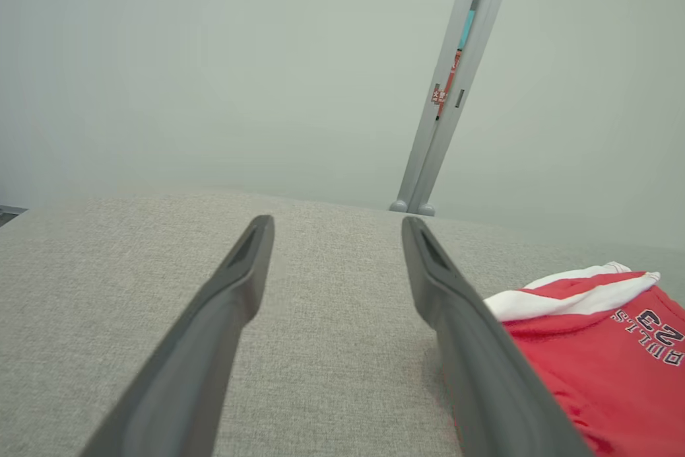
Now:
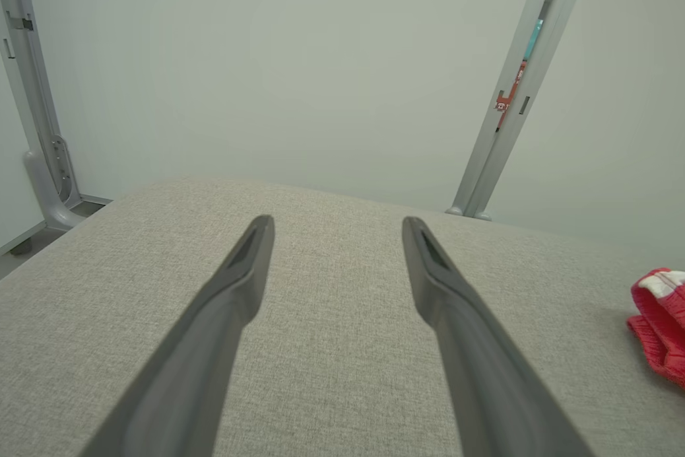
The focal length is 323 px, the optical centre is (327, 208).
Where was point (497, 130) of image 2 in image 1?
[435, 123]
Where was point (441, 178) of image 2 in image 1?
[384, 173]
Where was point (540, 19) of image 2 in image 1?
[472, 10]
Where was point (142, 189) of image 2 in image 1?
[47, 202]
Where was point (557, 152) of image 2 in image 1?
[493, 143]
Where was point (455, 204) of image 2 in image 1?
[399, 198]
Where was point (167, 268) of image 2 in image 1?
[58, 298]
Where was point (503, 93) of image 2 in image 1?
[439, 86]
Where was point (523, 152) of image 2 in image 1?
[461, 144]
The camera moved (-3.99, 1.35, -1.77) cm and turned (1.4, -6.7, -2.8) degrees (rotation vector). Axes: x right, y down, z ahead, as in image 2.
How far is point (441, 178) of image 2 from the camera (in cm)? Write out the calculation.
Match in image 1: (384, 173)
Lens distortion: small
Without the rotation = (384, 173) rotated by (-1.4, 6.7, 2.8) degrees = (425, 184)
Shift in x = 425 - 441 = -16 px
Pixels from centre = 425 - 327 = 98 px
Depth = (focal length × move right - pixels from centre × move ahead) / shift = (323 × (-3.99) - 98 × (-1.77)) / (-16) = (-1288.77 - (-173.46)) / (-16) = -1115.31 / (-16) = 69.7 cm
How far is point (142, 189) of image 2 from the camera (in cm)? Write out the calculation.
Match in image 1: (47, 202)
Lens distortion: too large to triangulate
Estimated depth ≈ 42.2 cm
